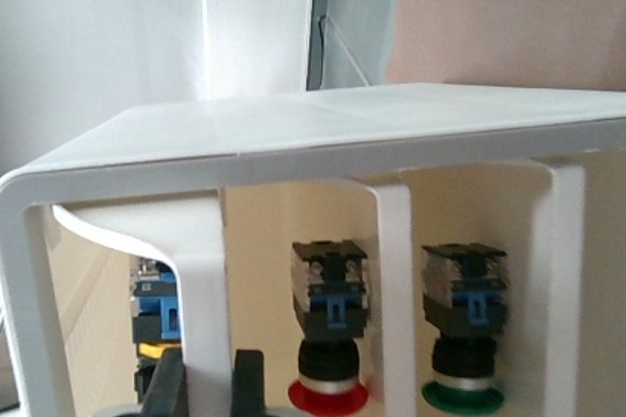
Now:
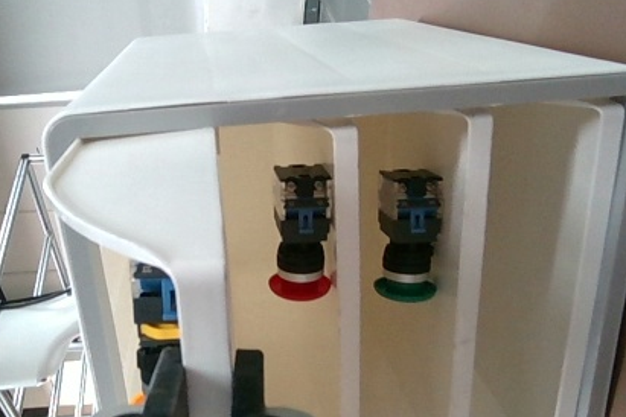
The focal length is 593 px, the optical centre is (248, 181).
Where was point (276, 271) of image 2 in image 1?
[297, 377]
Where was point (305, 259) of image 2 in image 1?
[335, 362]
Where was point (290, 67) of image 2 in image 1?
[311, 117]
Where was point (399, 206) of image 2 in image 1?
[454, 289]
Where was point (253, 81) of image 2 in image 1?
[268, 129]
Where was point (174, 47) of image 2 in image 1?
[172, 110]
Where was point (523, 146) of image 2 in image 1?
[609, 211]
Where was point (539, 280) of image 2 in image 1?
out of view
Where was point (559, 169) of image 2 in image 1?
out of view
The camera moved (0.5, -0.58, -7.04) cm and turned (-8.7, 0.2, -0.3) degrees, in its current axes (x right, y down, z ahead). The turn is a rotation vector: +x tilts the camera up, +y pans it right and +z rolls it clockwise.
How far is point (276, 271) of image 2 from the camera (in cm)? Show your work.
In image 1: (297, 377)
Lens distortion: small
Corrected for the turn = (297, 377) rotated by (8.7, -0.2, 0.3) degrees = (292, 281)
Disparity in x = 292 - 276 = 16 px
Pixels from centre = 292 - 248 = 44 px
Depth = (focal length * move right - pixels from centre * move ahead) / disparity = (593 * 0.5 - 44 * (-7.04)) / 16 = (296.5 - (-309.76)) / 16 = 606.26 / 16 = 37.9 cm
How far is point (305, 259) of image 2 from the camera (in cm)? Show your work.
In image 1: (335, 362)
Lens distortion: small
Corrected for the turn = (335, 362) rotated by (8.7, -0.2, 0.3) degrees = (329, 268)
Disparity in x = 329 - 305 = 24 px
Pixels from centre = 329 - 248 = 81 px
Depth = (focal length * move right - pixels from centre * move ahead) / disparity = (593 * 0.5 - 81 * (-7.04)) / 24 = (296.5 - (-570.24)) / 24 = 866.74 / 24 = 36.1 cm
